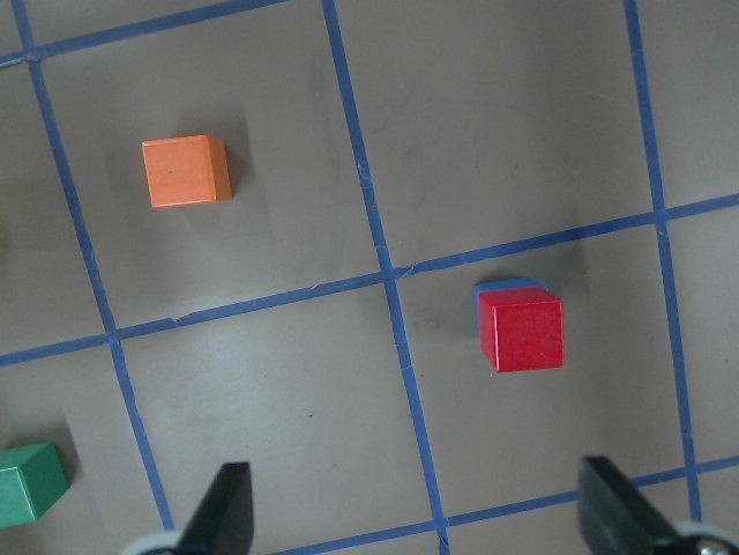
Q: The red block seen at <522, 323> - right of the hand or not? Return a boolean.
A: true
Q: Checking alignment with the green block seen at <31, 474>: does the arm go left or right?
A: left
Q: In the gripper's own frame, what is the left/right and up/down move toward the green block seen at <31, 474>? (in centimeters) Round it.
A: 30 cm left, 14 cm down
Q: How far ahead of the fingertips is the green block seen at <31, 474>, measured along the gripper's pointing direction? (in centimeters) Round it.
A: 27 cm
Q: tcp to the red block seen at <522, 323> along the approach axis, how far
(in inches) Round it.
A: 8 in
